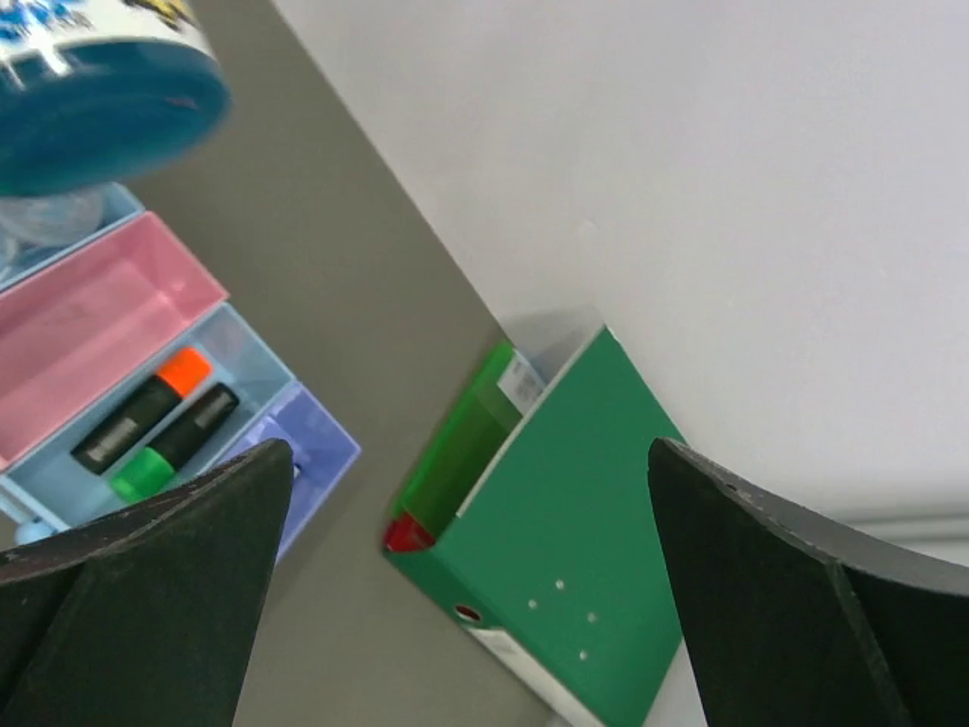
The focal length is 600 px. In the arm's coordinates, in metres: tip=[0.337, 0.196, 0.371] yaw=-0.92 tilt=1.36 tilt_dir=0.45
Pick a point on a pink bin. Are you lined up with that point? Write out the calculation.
Pink bin: at (93, 317)
Where the gripper would land if lowered straight down: (95, 552)
Error right in the image ≈ -0.038 m
Error up in the image ≈ 0.155 m
Image right, in the arm's axes = (cos(yaw), sin(yaw)) = (cos(-0.92), sin(-0.92)) = (0.606, -0.796)
Image up, in the arm's axes = (-sin(yaw), cos(yaw)) = (0.796, 0.606)
Move = error right × image right + error up × image up = -0.038 × (0.606, -0.796) + 0.155 × (0.796, 0.606) = (0.100, 0.124) m
Goal = tip + move = (0.337, 0.196) + (0.100, 0.124) = (0.437, 0.320) m
Length of the move = √(0.100² + 0.124²) = 0.159 m
Lined up (within 0.02 m)? 0.159 ≥ 0.02, so no
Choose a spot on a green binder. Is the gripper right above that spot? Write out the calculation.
Green binder: at (547, 567)
Where the gripper would land if lowered straight down: (95, 552)
Error right in the image ≈ 0.338 m
Error up in the image ≈ 0.007 m, ignoring height (the point only appears below the landing spot because of the viewpoint)
Image right, in the arm's axes = (cos(yaw), sin(yaw)) = (cos(-0.92), sin(-0.92)) = (0.606, -0.796)
Image up, in the arm's axes = (-sin(yaw), cos(yaw)) = (0.796, 0.606)
Move = error right × image right + error up × image up = 0.338 × (0.606, -0.796) + 0.007 × (0.796, 0.606) = (0.210, -0.265) m
Goal = tip + move = (0.337, 0.196) + (0.210, -0.265) = (0.547, -0.069) m
Length of the move = √(0.210² + (-0.265)²) = 0.338 m
Lined up (within 0.02 m)? 0.338 ≥ 0.02, so no
